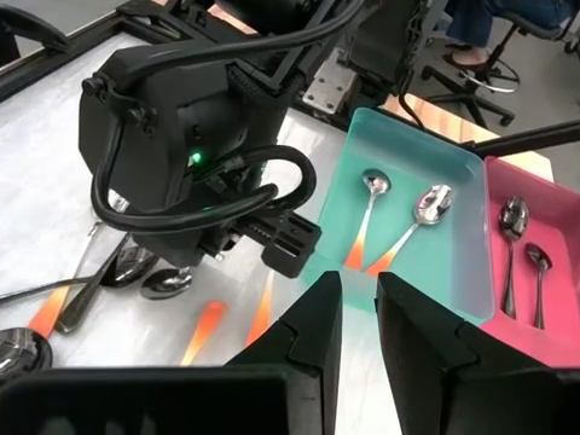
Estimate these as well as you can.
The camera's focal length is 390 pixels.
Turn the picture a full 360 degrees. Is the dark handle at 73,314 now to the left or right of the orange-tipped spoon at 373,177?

Left

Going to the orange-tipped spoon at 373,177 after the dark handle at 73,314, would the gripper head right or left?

Right

